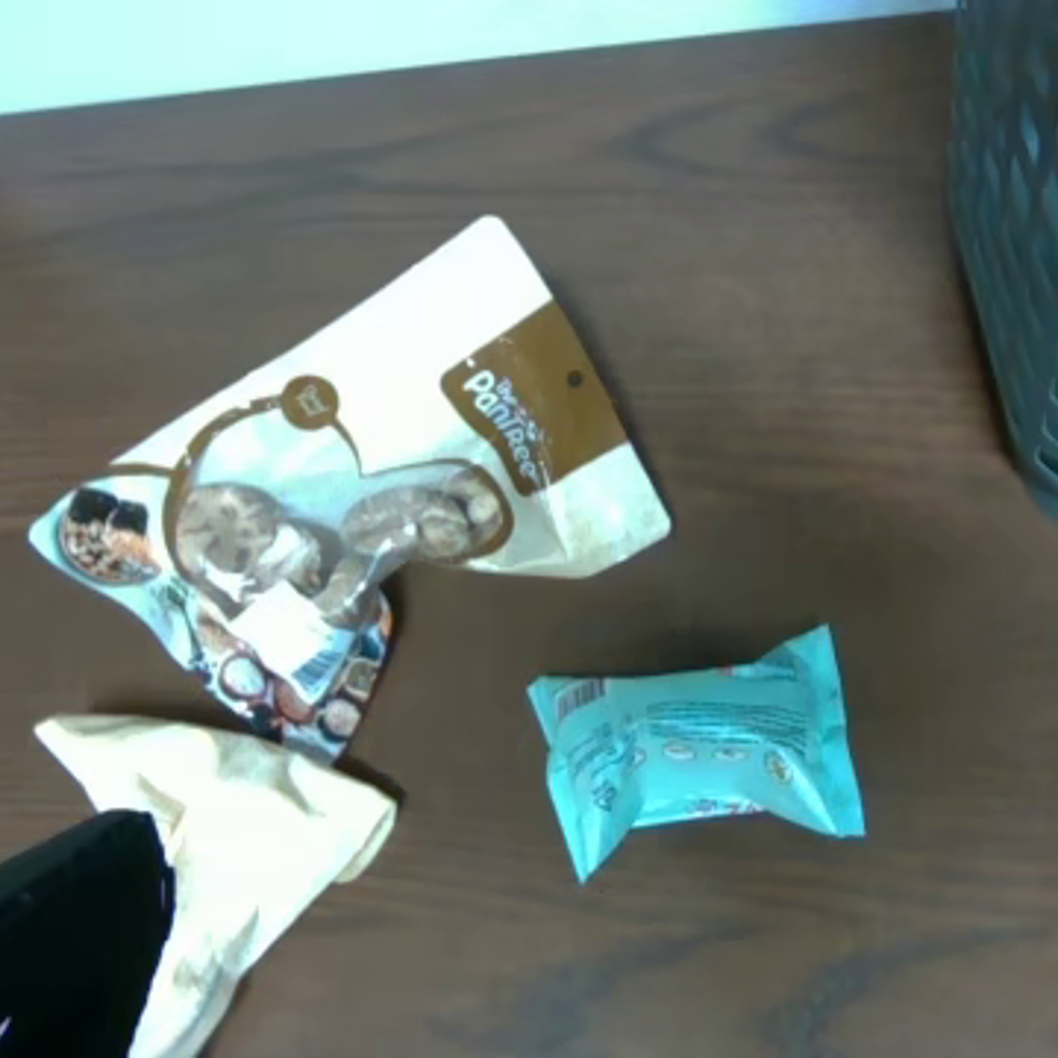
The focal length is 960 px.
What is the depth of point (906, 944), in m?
0.34
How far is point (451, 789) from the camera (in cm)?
39.4
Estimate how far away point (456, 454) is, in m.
0.41
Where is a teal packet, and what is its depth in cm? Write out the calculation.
Location: (706, 745)
Edge pixels: (551, 783), (843, 731)
Span in pixels = √((843 − 551)² + (783 − 731)²) = 297 px
Real span ≈ 11.0 cm
Distance = focal length × real span / span in pixels = 960 × 11.0 / 297 = 35.6 cm
